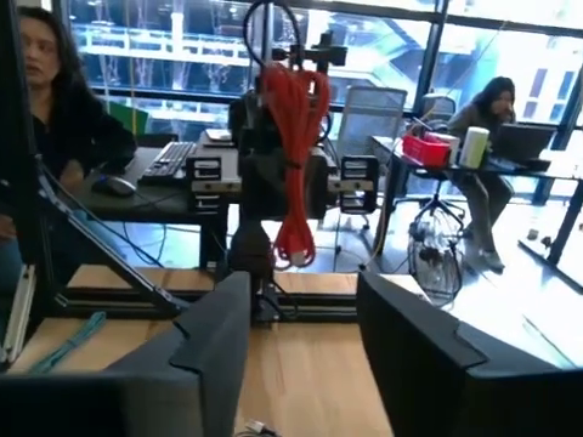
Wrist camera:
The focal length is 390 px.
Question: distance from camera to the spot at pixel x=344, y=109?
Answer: The camera is 313.4 cm from the spot at pixel x=344, y=109.

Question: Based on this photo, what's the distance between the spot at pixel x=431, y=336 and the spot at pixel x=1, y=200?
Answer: approx 159.2 cm

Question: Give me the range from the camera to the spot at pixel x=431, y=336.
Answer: 7.0 cm or so.

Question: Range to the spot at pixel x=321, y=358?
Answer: Its depth is about 67.7 cm.

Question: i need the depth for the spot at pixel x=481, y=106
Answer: 253.7 cm or so.

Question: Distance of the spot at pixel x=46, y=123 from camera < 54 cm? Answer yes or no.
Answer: No.

